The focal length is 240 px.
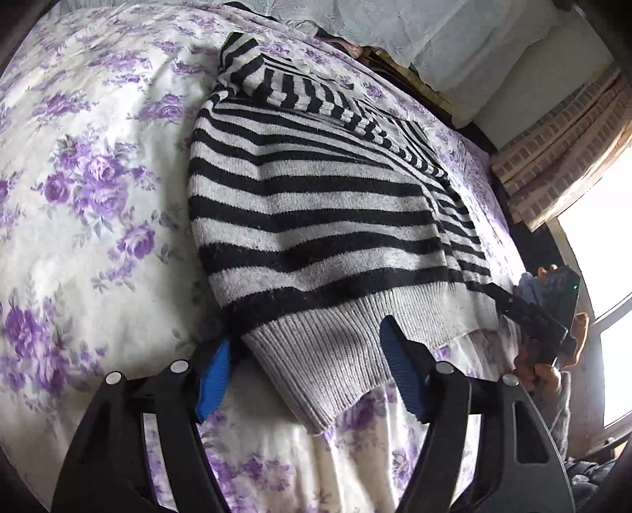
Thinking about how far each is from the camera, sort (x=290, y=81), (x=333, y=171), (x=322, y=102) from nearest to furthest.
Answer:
(x=333, y=171)
(x=322, y=102)
(x=290, y=81)

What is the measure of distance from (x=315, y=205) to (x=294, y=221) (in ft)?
0.074

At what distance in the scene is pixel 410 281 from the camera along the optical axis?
165 millimetres

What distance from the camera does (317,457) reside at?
8.6 cm

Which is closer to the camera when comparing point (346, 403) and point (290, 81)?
point (346, 403)

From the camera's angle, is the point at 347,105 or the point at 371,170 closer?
the point at 371,170

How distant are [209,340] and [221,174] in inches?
3.77

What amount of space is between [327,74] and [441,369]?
527mm

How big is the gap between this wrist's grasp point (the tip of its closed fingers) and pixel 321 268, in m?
0.030

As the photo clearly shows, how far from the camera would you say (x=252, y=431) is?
0.086 m

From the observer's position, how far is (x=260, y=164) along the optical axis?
0.526 feet

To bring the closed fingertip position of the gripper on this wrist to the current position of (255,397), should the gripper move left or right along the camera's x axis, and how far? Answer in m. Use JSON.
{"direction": "left", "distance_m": 0.026}

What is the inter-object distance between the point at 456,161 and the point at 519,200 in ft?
1.007

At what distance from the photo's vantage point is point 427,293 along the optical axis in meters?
0.173

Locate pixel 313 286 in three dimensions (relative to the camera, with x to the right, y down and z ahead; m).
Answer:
(0.000, 0.014, 0.127)

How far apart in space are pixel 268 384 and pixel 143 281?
0.074 m

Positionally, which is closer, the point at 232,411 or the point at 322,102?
the point at 232,411

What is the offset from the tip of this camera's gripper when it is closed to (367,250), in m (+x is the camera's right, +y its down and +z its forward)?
(0.034, -0.040, 0.020)

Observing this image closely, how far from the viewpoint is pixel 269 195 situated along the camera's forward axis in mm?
150

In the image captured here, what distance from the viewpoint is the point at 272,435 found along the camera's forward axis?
0.286 feet

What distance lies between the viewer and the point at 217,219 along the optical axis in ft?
0.378

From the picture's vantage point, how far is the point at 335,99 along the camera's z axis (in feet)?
0.868

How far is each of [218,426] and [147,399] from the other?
39mm

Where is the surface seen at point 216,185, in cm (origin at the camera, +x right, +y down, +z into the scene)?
(-5.5, -4.2, 12.6)

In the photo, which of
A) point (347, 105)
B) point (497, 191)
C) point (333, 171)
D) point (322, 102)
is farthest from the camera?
point (497, 191)

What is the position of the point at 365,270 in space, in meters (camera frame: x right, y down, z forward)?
(0.031, 0.006, 0.142)

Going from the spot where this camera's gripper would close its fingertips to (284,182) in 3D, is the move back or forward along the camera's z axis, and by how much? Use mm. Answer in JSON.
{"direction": "forward", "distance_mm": 28}
